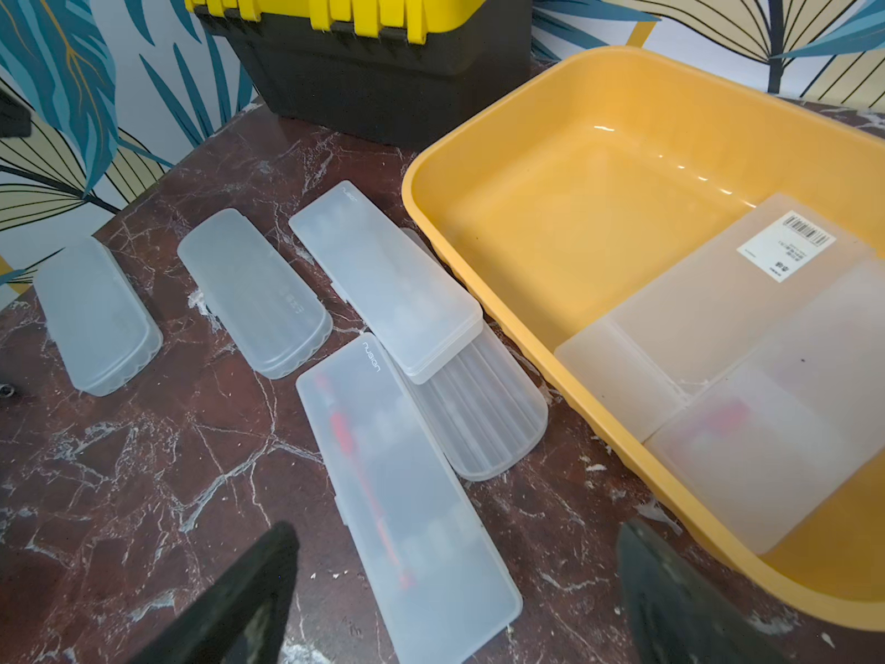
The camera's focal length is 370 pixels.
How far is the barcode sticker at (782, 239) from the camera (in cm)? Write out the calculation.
True span ≈ 3.3 cm
Opposite edges: (771, 224), (802, 265)
Span in the image = √((802 - 771)² + (265 - 224)²) = 51 px
Depth = focal length × true span / span in the image = 370 × 3.3 / 51 = 23.9 cm
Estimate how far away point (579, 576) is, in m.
0.214
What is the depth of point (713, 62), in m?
0.408
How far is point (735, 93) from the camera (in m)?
0.279
